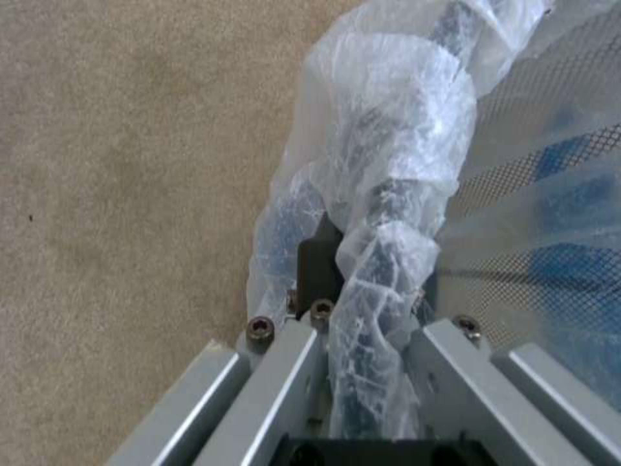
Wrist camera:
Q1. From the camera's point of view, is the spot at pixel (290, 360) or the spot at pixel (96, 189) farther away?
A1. the spot at pixel (96, 189)

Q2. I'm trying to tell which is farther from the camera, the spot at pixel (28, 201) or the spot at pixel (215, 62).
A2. the spot at pixel (215, 62)

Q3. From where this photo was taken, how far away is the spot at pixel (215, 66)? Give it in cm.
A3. approximately 40.4 cm

